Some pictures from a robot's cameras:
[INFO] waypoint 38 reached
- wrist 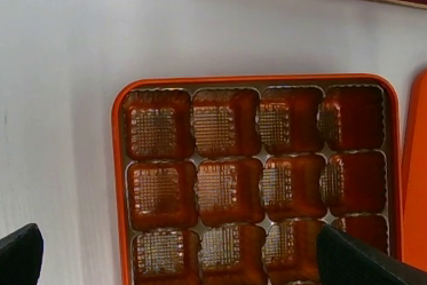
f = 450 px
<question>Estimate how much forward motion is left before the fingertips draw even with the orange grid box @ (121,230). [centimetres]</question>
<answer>Looking down the gripper's axis, the fingertips are behind the orange grid box @ (121,230) by 6.6 centimeters.</answer>
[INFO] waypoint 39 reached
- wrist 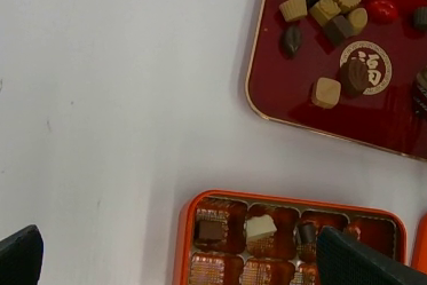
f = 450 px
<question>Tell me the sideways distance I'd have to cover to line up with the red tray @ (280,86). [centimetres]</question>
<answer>The sideways correction needed to align the end effector with the red tray @ (280,86) is 9.1 centimeters right.</answer>
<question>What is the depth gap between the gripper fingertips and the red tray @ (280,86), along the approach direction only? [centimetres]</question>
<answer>Only counting the approach direction, the red tray @ (280,86) is forward of the fingertip plane by 26.1 centimeters.</answer>
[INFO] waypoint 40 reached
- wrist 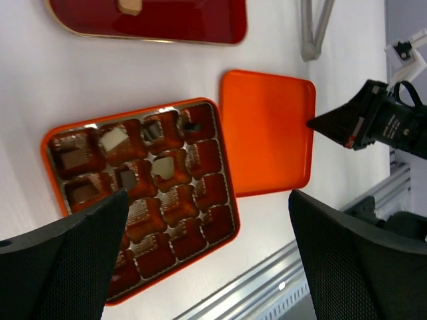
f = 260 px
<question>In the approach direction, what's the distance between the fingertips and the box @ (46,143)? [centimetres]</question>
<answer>The gripper's remaining advance to be level with the box @ (46,143) is 6.9 centimeters.</answer>
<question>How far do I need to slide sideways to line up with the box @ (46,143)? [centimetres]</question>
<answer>The side-to-side move that centers the gripper on the box @ (46,143) is 13.5 centimeters left.</answer>
